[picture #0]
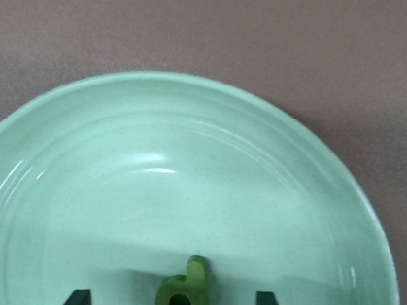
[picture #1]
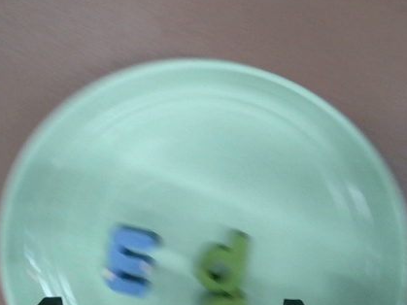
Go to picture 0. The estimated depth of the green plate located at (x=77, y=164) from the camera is 17.0 cm.
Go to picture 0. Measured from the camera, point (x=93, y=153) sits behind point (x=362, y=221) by 2.5 cm.
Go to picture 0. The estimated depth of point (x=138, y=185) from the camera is 17.1 cm.
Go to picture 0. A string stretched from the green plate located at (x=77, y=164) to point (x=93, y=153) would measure 0.9 cm.
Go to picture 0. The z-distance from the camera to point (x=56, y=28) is 17.5 cm.
